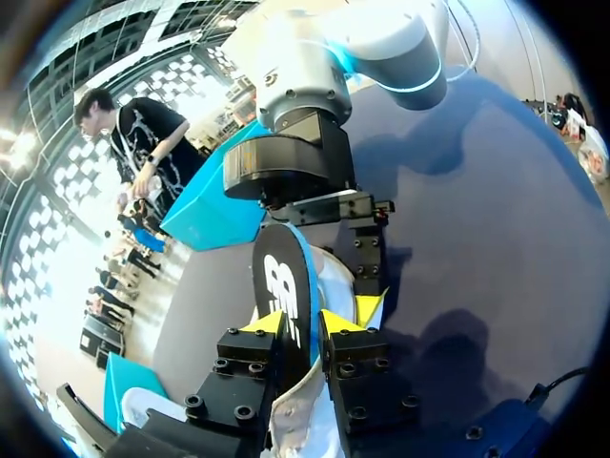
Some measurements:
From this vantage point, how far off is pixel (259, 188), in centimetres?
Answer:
12.8 cm, roughly.
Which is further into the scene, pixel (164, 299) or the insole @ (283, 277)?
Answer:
Pixel (164, 299) is deeper.
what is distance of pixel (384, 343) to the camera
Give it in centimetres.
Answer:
Estimated at 7.1 cm.
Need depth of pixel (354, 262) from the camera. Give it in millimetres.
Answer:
Close to 235 mm.
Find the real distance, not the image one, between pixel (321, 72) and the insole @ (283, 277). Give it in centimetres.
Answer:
roughly 17.4 cm
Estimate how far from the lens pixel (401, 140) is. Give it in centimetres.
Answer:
I'd estimate 30.9 cm.
